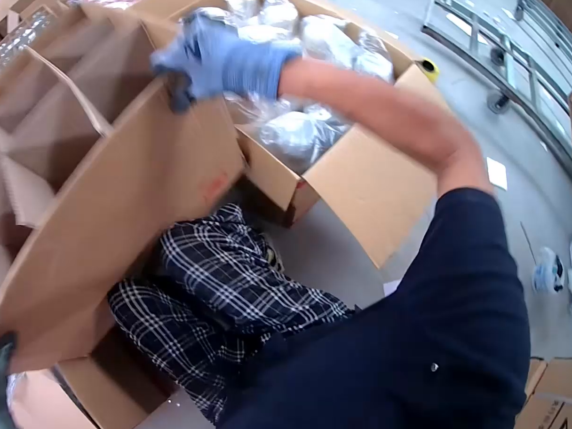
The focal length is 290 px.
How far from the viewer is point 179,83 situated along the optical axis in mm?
265

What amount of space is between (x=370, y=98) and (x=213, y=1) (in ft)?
2.664

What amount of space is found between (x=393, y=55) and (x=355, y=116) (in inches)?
24.22

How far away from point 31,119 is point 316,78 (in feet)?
1.297

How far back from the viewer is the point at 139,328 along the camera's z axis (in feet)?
1.281

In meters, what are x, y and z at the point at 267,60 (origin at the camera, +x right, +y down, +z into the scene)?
(-0.011, -0.137, 0.231)

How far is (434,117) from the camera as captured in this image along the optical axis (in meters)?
0.242

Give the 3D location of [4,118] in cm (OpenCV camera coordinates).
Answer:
(-45.5, -16.7, 28.4)

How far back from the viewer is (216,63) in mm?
232

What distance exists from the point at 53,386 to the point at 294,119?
30.93 inches

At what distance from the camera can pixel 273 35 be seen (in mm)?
728

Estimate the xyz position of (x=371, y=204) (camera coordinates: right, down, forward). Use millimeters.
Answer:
(198, -22, 644)

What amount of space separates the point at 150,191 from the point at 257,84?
213mm

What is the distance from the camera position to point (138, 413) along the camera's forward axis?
1.671ft

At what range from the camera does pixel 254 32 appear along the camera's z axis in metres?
0.713

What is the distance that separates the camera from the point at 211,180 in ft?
1.714

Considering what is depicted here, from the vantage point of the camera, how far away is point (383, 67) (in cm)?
67.3
